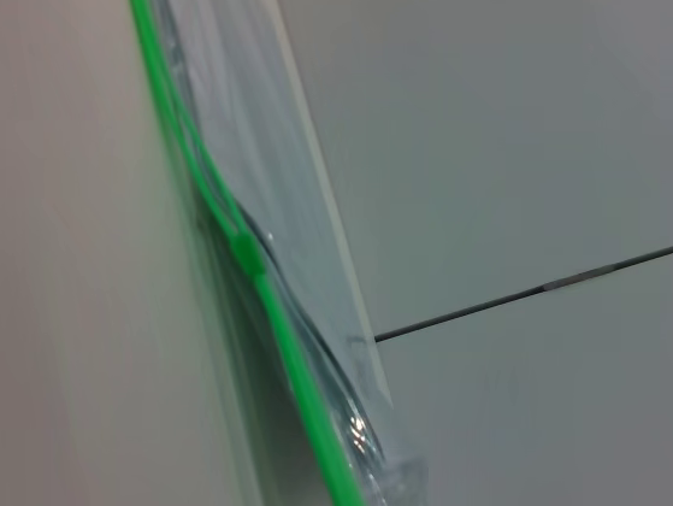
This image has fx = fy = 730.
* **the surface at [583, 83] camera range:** 0.48 metres
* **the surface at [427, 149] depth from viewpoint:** 0.48 metres
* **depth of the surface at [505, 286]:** 0.45 metres
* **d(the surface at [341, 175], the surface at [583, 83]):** 0.17 metres
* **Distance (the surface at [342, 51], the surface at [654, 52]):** 0.20 metres
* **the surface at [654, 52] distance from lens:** 0.47 metres
